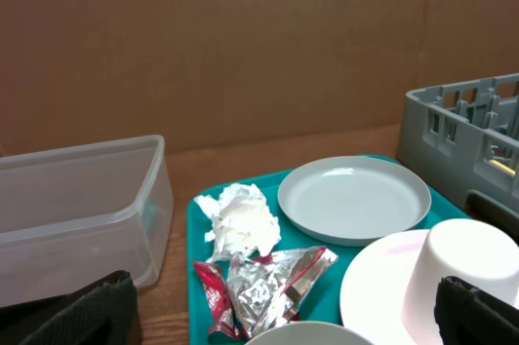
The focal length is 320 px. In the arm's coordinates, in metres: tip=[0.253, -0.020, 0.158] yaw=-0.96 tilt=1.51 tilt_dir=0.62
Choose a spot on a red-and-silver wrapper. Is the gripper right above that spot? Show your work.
Red-and-silver wrapper: at (271, 282)
Spot straight below the gripper: below the picture
Gap right in the picture ≈ -0.023 m
Gap up in the picture ≈ 0.127 m
Picture right, in the arm's axes = (cos(yaw), sin(yaw)) = (cos(-0.96), sin(-0.96)) = (0.574, -0.819)
Picture up, in the arm's axes = (-sin(yaw), cos(yaw)) = (0.819, 0.574)
Move = gap right × picture right + gap up × picture up = -0.023 × (0.574, -0.819) + 0.127 × (0.819, 0.574) = (0.091, 0.092) m
New position = tip + move = (0.253, -0.020) + (0.091, 0.092) = (0.344, 0.072) m
Distance to move = √(0.091² + 0.092²) = 0.129 m
Lined up (within 0.02 m)? 0.129 ≥ 0.02, so no
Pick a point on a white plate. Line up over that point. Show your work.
White plate: at (354, 199)
Spot straight below the gripper: below the picture
Gap right in the picture ≈ 0.076 m
Gap up in the picture ≈ 0.285 m
Picture right, in the arm's axes = (cos(yaw), sin(yaw)) = (cos(-0.96), sin(-0.96)) = (0.574, -0.819)
Picture up, in the arm's axes = (-sin(yaw), cos(yaw)) = (0.819, 0.574)
Move = gap right × picture right + gap up × picture up = 0.076 × (0.574, -0.819) + 0.285 × (0.819, 0.574) = (0.277, 0.101) m
New position = tip + move = (0.253, -0.020) + (0.277, 0.101) = (0.530, 0.081) m
Distance to move = √(0.277² + 0.101²) = 0.295 m
Lined up already (within 0.02 m)? 0.295 ≥ 0.02, so no
